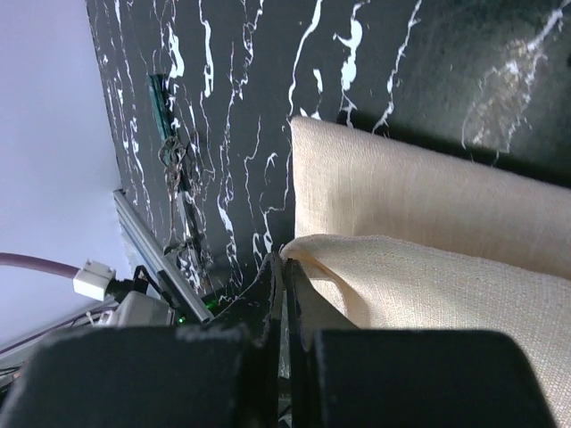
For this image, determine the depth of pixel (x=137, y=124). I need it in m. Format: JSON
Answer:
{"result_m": 0.411}
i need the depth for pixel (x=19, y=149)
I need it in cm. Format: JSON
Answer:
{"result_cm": 51.0}
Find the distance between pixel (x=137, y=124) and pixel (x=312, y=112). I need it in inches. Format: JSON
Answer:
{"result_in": 11.9}
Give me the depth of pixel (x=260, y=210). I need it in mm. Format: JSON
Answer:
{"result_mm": 259}
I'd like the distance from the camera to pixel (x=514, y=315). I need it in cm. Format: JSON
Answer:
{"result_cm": 11.1}
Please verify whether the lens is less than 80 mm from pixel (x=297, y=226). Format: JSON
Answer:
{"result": false}
